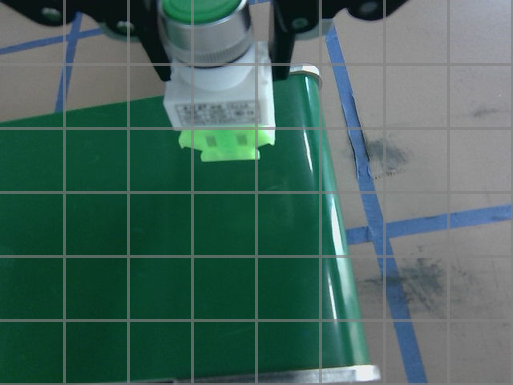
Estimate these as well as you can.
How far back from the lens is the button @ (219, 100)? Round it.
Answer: The camera sees the button @ (219, 100) at a depth of 5 inches.
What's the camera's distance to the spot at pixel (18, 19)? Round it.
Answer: The picture puts the spot at pixel (18, 19) at a depth of 15 inches.
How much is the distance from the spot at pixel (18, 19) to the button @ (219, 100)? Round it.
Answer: The distance of the spot at pixel (18, 19) from the button @ (219, 100) is about 15 inches.
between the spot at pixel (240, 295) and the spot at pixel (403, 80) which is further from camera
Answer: Given the spot at pixel (240, 295) and the spot at pixel (403, 80), the farther one from the lens is the spot at pixel (403, 80).
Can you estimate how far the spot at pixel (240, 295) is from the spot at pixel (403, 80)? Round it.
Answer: As the crow flies, the spot at pixel (403, 80) to the spot at pixel (240, 295) is 8 inches.
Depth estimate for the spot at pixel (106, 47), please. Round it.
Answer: Looking through the camera, the spot at pixel (106, 47) is about 14 inches away.
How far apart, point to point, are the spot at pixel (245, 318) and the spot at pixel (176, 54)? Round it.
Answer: The estimated distance from the spot at pixel (176, 54) to the spot at pixel (245, 318) is 4 inches.
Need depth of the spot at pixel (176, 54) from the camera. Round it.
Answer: The spot at pixel (176, 54) sits 5 inches from the camera.
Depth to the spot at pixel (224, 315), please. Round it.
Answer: From where the picture was taken, the spot at pixel (224, 315) is about 6 inches away.
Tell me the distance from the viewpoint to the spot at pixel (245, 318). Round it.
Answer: The depth of the spot at pixel (245, 318) is 6 inches.
